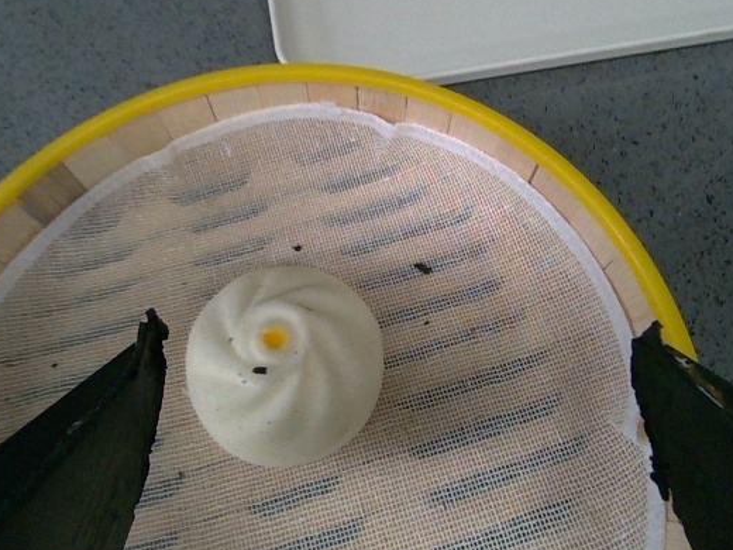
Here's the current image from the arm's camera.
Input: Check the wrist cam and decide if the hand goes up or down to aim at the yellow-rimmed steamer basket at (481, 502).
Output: Down.
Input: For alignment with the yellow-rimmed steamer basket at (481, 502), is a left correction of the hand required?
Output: No.
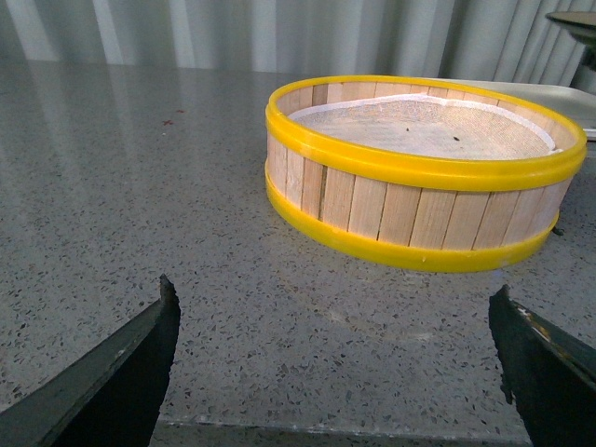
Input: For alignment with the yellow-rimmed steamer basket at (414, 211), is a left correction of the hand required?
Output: No.
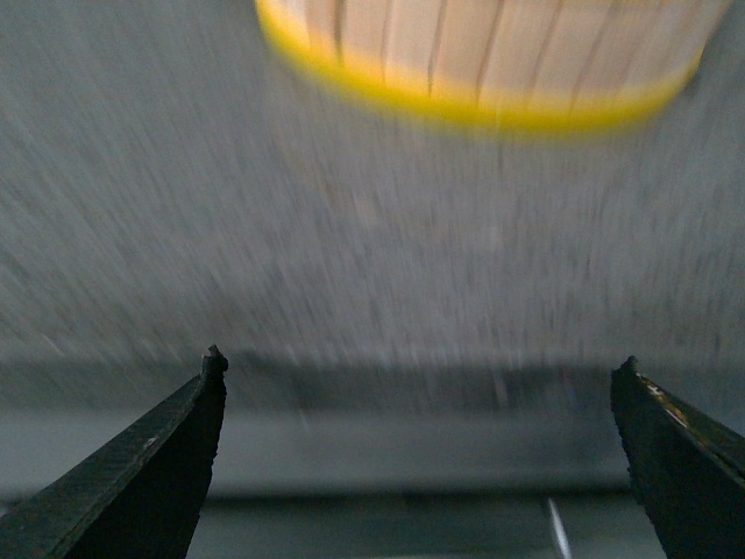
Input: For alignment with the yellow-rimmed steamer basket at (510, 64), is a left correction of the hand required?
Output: No.
